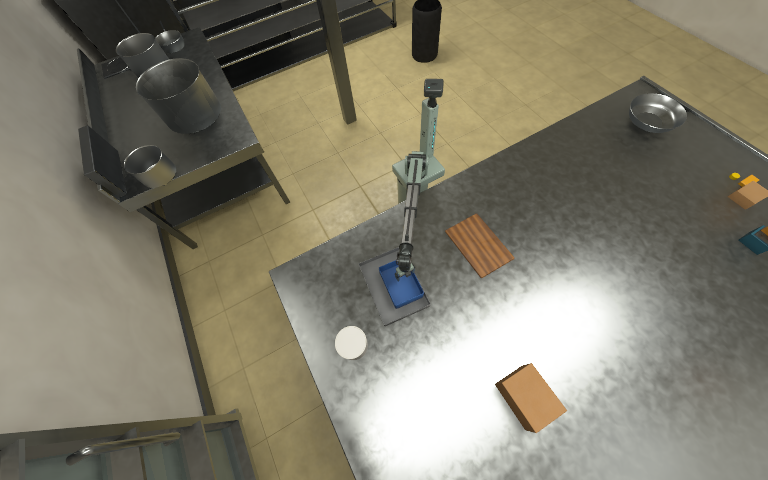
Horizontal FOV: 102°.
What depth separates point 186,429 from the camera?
1.847 m

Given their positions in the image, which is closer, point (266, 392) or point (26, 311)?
point (26, 311)

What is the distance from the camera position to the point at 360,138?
154.12 inches

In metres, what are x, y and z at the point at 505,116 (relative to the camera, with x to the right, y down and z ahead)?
(1.527, -1.552, 3.922)

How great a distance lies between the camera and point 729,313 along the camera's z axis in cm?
186.3

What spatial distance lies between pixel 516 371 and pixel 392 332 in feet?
2.379

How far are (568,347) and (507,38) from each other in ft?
15.194

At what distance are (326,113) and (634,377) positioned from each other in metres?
4.067

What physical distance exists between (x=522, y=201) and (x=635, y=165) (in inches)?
37.21

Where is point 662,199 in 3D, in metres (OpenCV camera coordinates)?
(1.996, -0.290, 2.237)

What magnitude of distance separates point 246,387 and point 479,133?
3.669 meters

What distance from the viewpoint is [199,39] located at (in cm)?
345.6

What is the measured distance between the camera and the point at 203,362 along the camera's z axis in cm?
280.9

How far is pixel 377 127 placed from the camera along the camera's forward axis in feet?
13.062

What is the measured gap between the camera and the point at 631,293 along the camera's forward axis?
76.90 inches

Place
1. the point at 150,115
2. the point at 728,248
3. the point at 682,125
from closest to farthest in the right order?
the point at 728,248 < the point at 682,125 < the point at 150,115

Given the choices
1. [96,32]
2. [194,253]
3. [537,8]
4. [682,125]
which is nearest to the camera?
[682,125]

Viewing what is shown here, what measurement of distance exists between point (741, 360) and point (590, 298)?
0.800 metres

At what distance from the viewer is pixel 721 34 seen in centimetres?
414.1

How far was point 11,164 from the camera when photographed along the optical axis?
1971mm

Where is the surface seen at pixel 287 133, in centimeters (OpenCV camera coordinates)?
(-124.8, -137.8, 403.8)

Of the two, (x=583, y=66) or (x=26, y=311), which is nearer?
(x=26, y=311)

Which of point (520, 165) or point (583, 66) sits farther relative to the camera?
point (583, 66)
